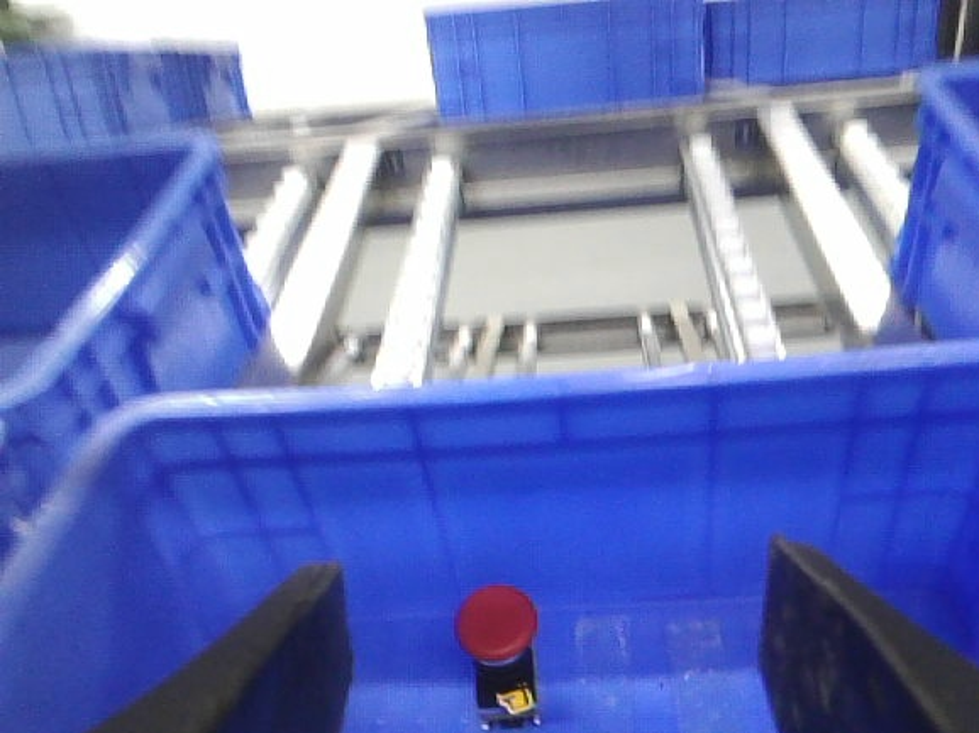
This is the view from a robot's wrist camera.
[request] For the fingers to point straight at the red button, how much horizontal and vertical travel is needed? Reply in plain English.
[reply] Centering the claw on the red button means moving it 2.2 centimetres left and 16.5 centimetres down.
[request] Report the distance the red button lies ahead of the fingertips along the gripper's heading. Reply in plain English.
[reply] Only counting the approach direction, the red button is forward of the fingertip plane by 22.8 centimetres.
